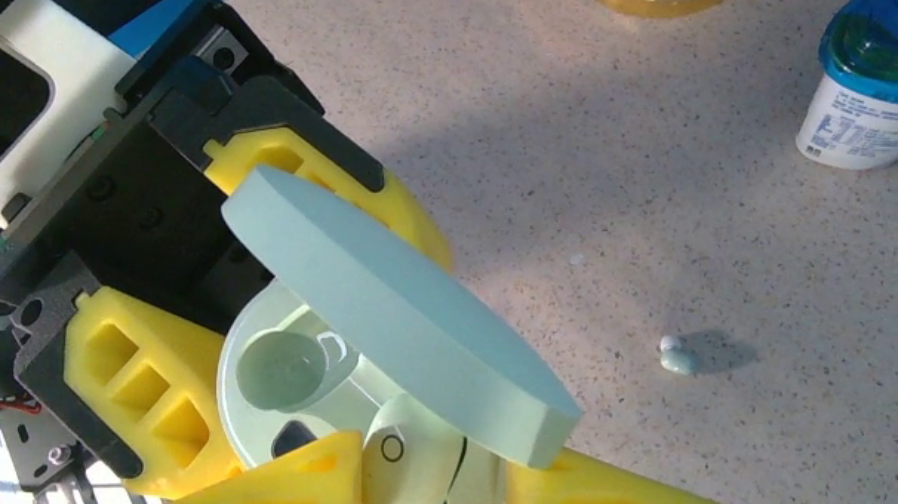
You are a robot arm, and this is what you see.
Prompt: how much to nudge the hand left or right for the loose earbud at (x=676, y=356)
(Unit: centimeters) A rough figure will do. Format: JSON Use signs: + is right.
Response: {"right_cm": 16}

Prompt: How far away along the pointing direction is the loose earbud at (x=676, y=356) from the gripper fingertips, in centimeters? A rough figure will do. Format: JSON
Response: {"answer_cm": 23}

